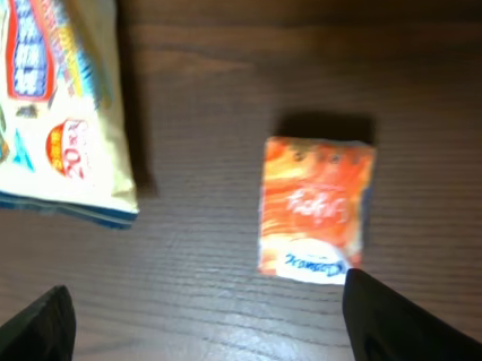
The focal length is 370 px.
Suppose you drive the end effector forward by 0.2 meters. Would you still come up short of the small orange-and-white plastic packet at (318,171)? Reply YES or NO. NO
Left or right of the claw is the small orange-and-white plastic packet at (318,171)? right
